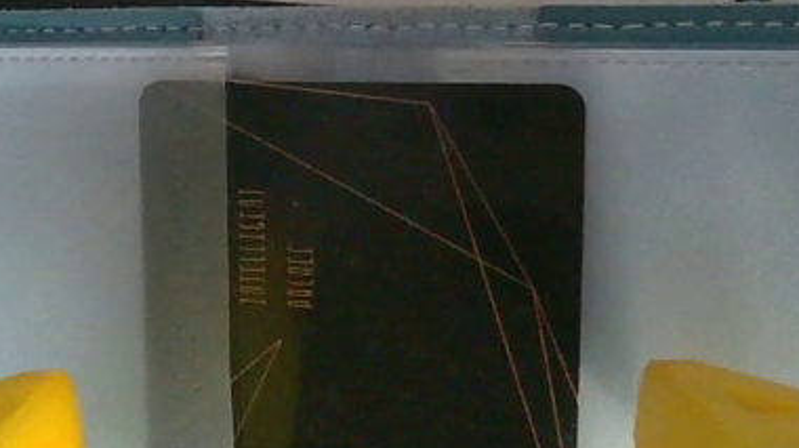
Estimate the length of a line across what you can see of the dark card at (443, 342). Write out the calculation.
Real size ≈ 4.4 cm
Opposite edges: (232, 342), (579, 342)
Size in pixels = 579 - 232 = 347 px
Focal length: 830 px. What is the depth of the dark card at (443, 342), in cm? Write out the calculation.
Distance from the camera = focal length × real size / size in pixels = 830 × 4.4 / 347 = 10.5 cm
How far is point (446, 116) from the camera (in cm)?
10.1
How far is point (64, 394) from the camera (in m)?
0.091
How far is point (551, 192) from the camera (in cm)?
9.9
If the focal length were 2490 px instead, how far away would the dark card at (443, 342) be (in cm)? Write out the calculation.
Distance from the camera = focal length × real size / size in pixels = 2490 × 4.4 / 347 = 31.6 cm
